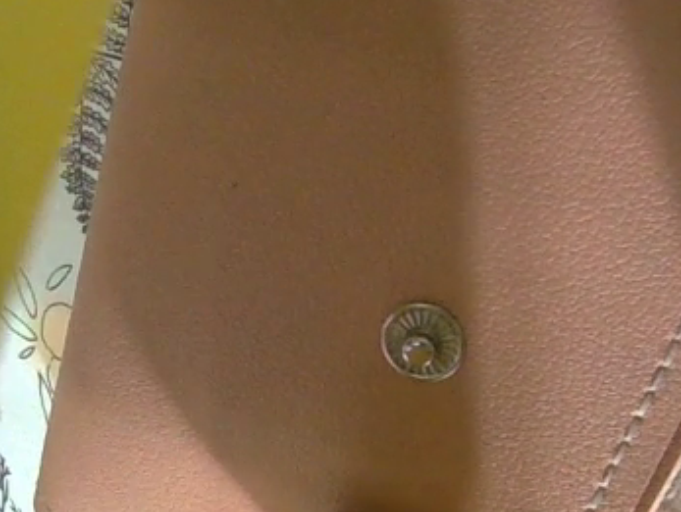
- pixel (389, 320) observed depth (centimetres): 8
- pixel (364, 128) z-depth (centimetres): 8
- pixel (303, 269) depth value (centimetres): 8
